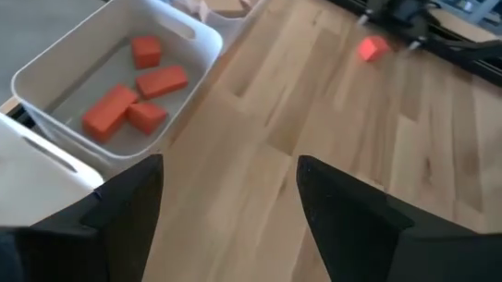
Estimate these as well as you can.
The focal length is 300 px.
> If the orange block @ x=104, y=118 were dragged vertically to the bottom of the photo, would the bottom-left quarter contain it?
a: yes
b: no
a: yes
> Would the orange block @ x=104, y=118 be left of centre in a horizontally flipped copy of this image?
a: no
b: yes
a: no
